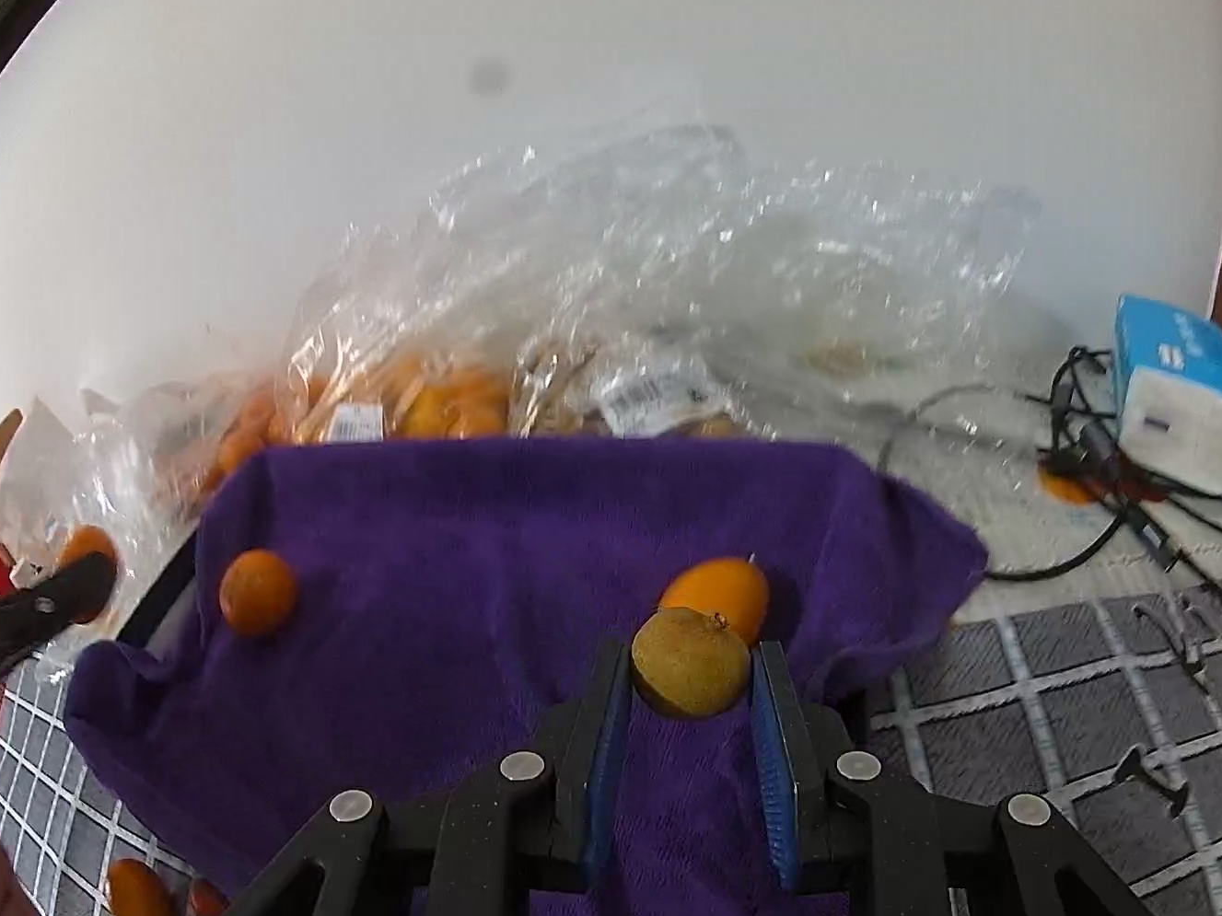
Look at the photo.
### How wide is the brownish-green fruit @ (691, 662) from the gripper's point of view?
around 0.023 meters

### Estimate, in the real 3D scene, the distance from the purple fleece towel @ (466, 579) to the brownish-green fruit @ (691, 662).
around 0.143 meters

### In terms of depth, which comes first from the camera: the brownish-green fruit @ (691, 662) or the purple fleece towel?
the brownish-green fruit

